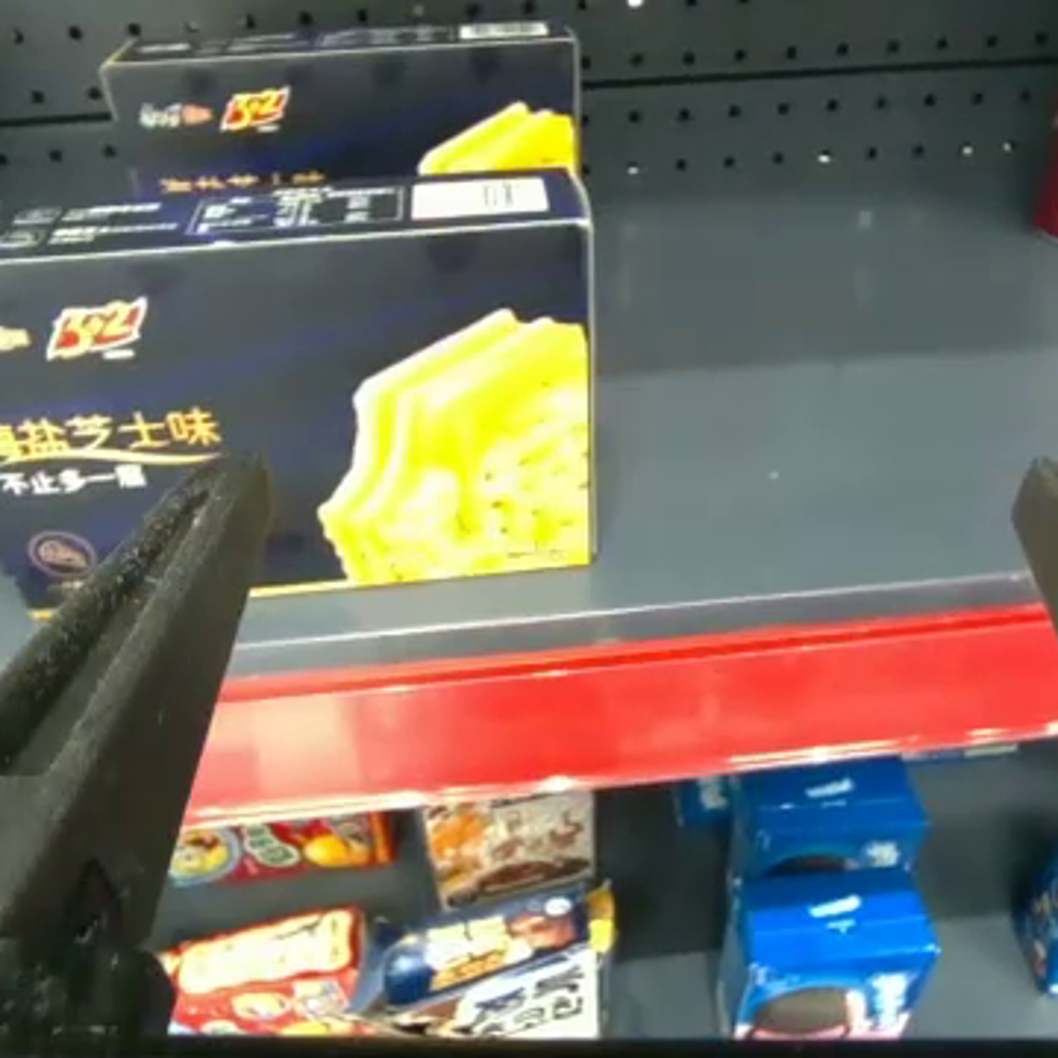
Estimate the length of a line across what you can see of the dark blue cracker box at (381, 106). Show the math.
Physical size: about 16.1 cm
Edges: (115, 119), (576, 97)
Size in the image = sqrt((576 - 115)^2 + (119 - 97)^2) = 462 px
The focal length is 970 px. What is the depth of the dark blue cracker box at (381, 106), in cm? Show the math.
Depth = focal length * physical size / size in the image = 970 * 16.1 / 462 = 33.8 cm
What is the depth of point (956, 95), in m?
0.44
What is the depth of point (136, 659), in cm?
8.6
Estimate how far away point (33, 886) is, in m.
0.07
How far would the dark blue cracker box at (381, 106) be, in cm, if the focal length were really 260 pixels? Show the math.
Depth = focal length * physical size / size in the image = 260 * 16.1 / 462 = 9.1 cm
